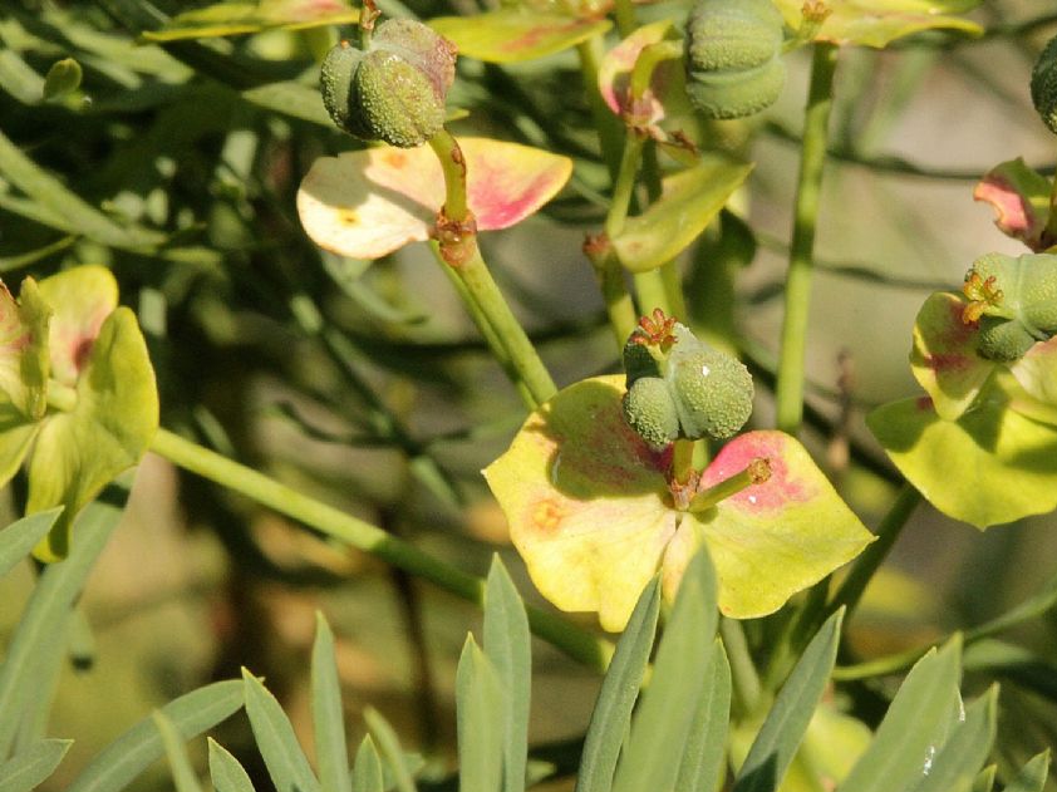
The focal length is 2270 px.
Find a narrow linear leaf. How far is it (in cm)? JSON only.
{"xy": [988, 626], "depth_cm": 9.0}
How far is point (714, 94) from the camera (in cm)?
8.4
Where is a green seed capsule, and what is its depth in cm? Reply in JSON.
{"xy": [391, 84], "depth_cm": 7.8}
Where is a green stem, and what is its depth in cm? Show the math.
Pixel: (368, 540)
Opposite edges: (156, 436), (610, 655)
Size in the image = √((610 − 156)² + (655 − 436)²) = 504 px
Physical size ≈ 1.9 cm
Depth = focal length × physical size / size in the image = 2270 × 1.9 / 504 = 8.6 cm
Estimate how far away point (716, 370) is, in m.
0.076
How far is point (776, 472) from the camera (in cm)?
8.4
